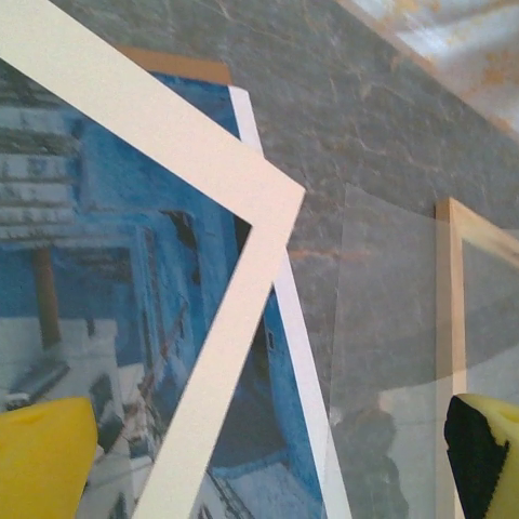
(1) how far do I still have to push forward to be even with the mat board at pixel (141, 108)
Options: 185 millimeters | 315 millimeters
Solution: 185 millimeters
(2) how far do I still have to push forward to be even with the backing board at pixel (177, 64)
Options: 385 millimeters | 75 millimeters | 223 millimeters | 130 millimeters
Solution: 223 millimeters
(3) Before approaching the mat board at pixel (141, 108), how far must I move horizontally and vertically to be lined up?
Options: left by 74 millimeters; down by 45 millimeters | right by 74 millimeters; up by 45 millimeters | left by 74 millimeters; up by 45 millimeters | right by 74 millimeters; down by 45 millimeters
Solution: left by 74 millimeters; up by 45 millimeters
